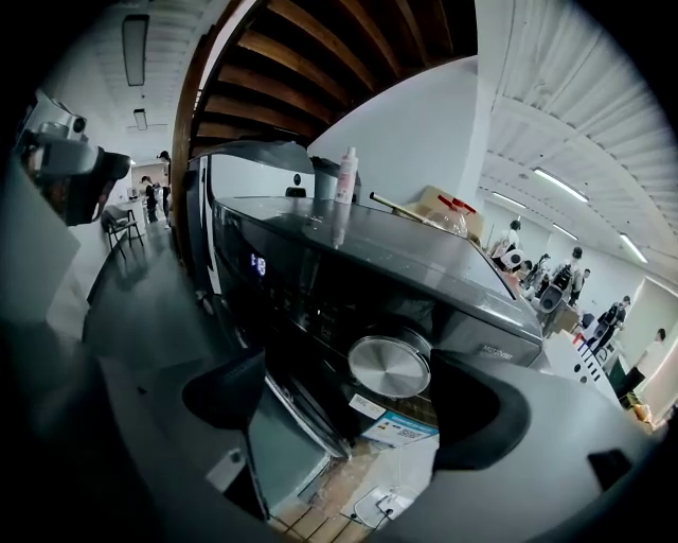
Depth reading at the dial at (391,366) (m)?
0.103 m
depth from camera for the surface at (337,379)
Answer in m.
0.162 m
please estimate depth for the surface at (262,145)
Answer in m.
0.503 m
Find which of the surface at (206,251) and the surface at (395,369) lies farther from the camera.
the surface at (206,251)
Please determine how far apart the surface at (382,259) and the dial at (391,366) are. Answer in m.
0.082 m
Depth of the surface at (300,328) from the viewer (m)?
0.169 m
